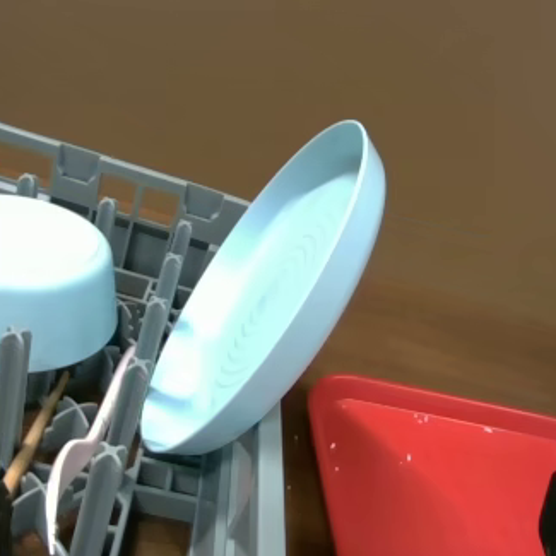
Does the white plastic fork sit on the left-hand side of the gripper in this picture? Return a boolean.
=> true
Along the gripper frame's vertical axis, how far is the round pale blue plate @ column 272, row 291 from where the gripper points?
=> 2.1in down
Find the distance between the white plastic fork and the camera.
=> about 9.9in
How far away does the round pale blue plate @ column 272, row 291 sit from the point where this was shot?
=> about 11.6in
